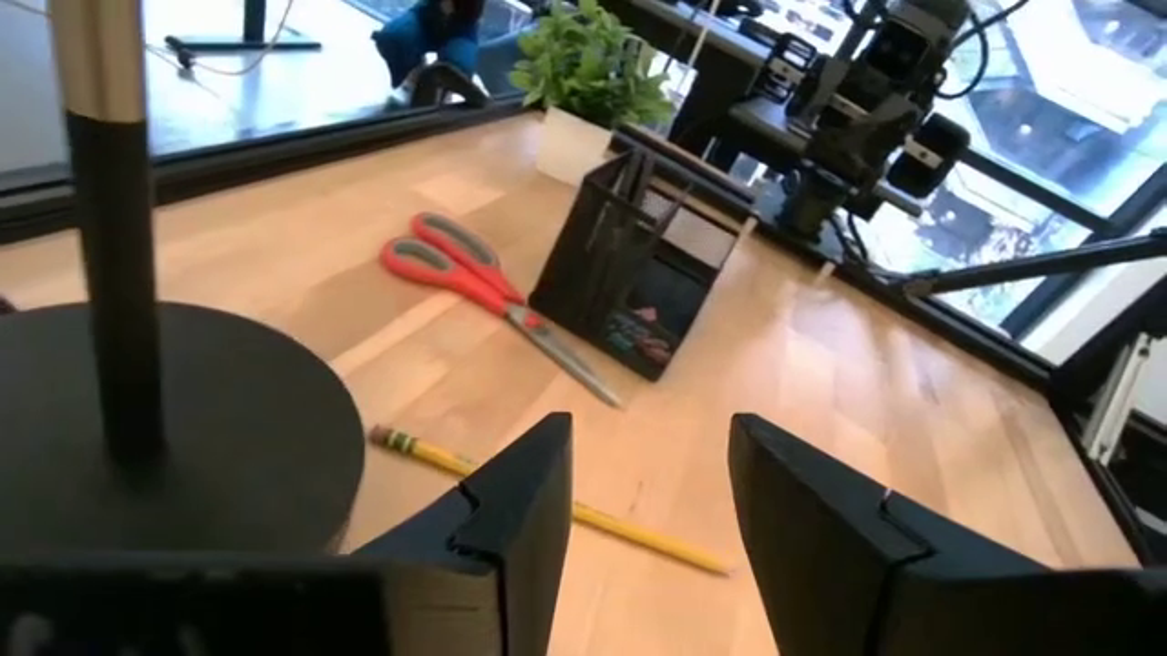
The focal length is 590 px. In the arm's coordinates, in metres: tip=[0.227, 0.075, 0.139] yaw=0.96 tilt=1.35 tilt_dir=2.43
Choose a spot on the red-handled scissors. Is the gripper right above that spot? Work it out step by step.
Red-handled scissors: at (496, 299)
Spot straight below the gripper: below the image
Gap right in the image ≈ -0.017 m
Gap up in the image ≈ 0.252 m
Image right, in the arm's axes = (cos(yaw), sin(yaw)) = (cos(0.96), sin(0.96)) = (0.574, 0.819)
Image up, in the arm's axes = (-sin(yaw), cos(yaw)) = (-0.819, 0.574)
Move = gap right × image right + gap up × image up = -0.017 × (0.574, 0.819) + 0.252 × (-0.819, 0.574) = (-0.216, 0.131) m
Goal = tip + move = (0.227, 0.075) + (-0.216, 0.131) = (0.011, 0.206) m
Length of the move = √((-0.216)² + 0.131²) = 0.253 m
Lined up (within 0.02 m)? 0.253 ≥ 0.02, so no
